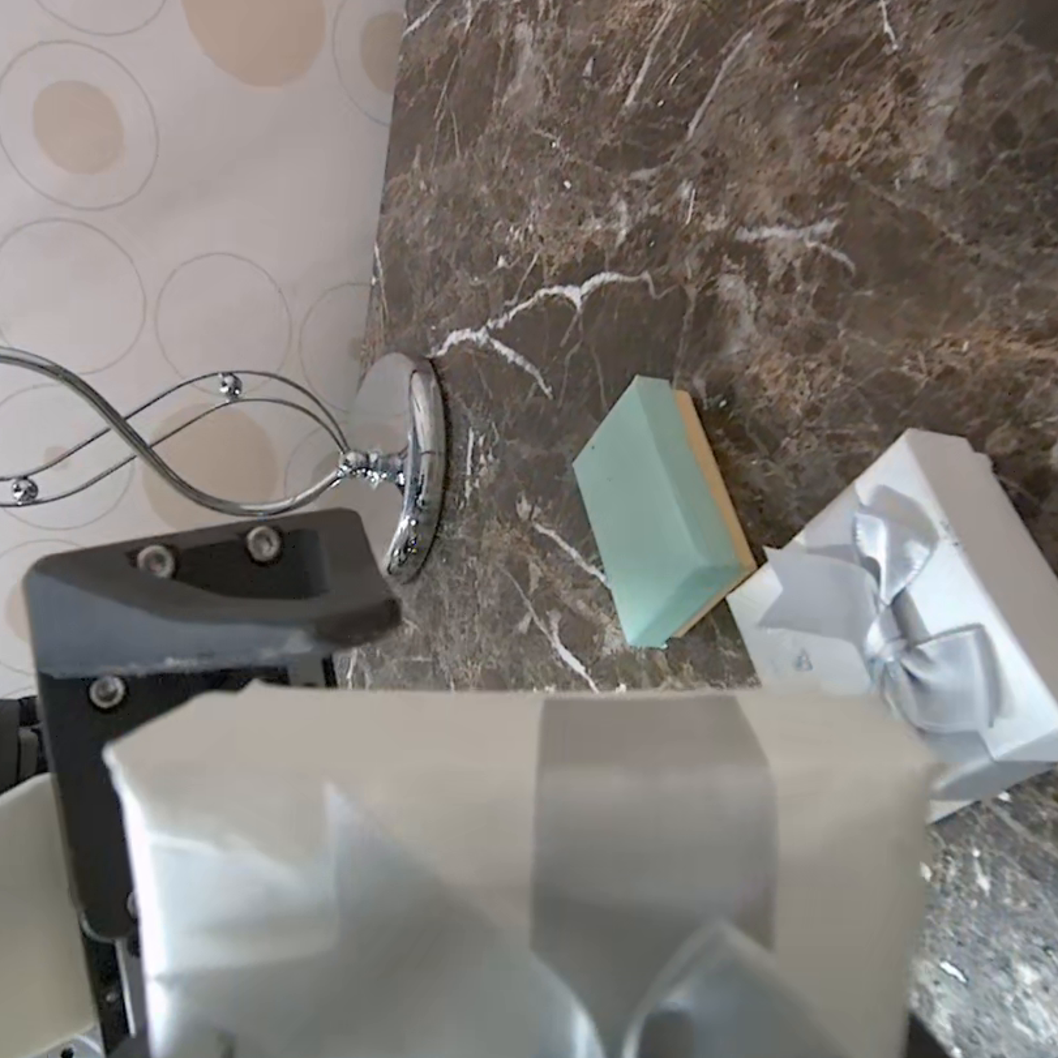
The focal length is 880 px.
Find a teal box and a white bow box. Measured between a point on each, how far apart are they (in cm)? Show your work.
Teal box: pixel (663, 518), depth: about 30.6 cm
White bow box: pixel (523, 947), depth: about 7.3 cm
Offset in the image plane: about 6.2 cm
Depth offset = 30.6 - 7.3 = 23.3 cm
Distance = sqrt(offset in the image plane^2 + depth offset^2) = sqrt(6.2^2 + 23.3^2) = 24.1 cm
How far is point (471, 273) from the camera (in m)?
0.522
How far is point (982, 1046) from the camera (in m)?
0.227
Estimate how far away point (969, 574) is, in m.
0.198
